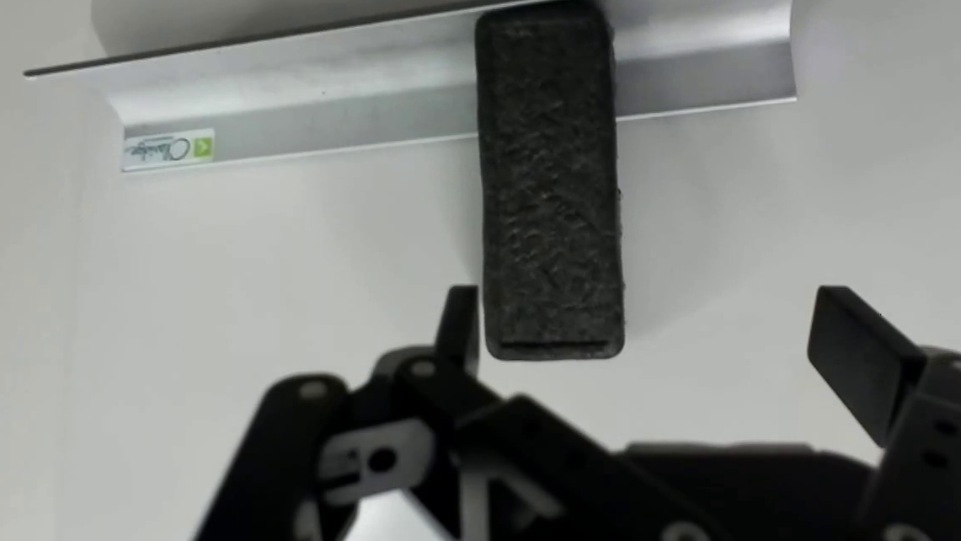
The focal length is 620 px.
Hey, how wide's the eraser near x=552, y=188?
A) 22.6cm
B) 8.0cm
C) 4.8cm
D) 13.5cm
C)
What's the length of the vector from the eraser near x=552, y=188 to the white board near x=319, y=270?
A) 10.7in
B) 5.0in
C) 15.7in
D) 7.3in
B)
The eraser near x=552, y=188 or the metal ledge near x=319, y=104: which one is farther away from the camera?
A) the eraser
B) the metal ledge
B)
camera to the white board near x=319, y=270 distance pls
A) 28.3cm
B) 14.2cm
A)
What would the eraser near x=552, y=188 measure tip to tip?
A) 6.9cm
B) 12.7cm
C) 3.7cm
B)
